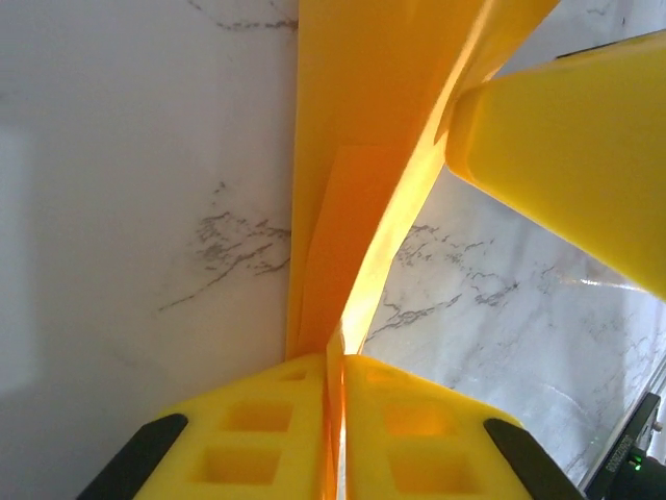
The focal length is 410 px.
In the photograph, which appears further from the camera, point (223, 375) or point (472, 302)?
point (472, 302)

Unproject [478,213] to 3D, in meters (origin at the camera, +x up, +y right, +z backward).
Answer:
(0.011, 0.044, -0.122)

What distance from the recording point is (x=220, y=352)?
0.075 m

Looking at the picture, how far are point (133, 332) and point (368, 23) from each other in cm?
6.5

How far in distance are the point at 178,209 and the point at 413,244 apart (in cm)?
6.1

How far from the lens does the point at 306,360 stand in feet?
0.277

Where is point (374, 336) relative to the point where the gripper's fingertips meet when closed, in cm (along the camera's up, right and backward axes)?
(0.7, 1.0, -0.8)

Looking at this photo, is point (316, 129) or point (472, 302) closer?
point (316, 129)

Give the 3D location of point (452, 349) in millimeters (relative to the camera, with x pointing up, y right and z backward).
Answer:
(-33, 39, -131)

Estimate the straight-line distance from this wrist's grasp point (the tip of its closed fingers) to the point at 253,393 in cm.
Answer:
2.8

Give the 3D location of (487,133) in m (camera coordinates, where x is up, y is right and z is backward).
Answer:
(0.017, 0.023, -0.061)

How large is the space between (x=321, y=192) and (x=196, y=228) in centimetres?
2.4

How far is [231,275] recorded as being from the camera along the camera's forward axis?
0.241ft

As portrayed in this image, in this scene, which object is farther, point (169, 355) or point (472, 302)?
point (472, 302)

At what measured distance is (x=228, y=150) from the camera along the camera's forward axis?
0.068 metres

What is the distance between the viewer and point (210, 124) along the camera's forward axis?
2.56 inches

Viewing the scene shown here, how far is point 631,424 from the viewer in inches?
14.33

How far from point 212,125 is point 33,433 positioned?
0.173 feet

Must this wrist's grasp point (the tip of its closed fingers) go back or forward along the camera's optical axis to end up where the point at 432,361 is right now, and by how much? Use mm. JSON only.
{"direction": "forward", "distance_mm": 29}

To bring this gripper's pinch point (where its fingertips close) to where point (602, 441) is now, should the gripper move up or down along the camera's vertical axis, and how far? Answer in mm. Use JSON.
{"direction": "down", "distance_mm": 119}

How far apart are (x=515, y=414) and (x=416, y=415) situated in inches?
5.30

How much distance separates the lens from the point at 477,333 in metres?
0.139

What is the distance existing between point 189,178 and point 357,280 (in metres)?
0.039

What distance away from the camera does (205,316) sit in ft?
0.236

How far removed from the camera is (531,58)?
12.3 centimetres
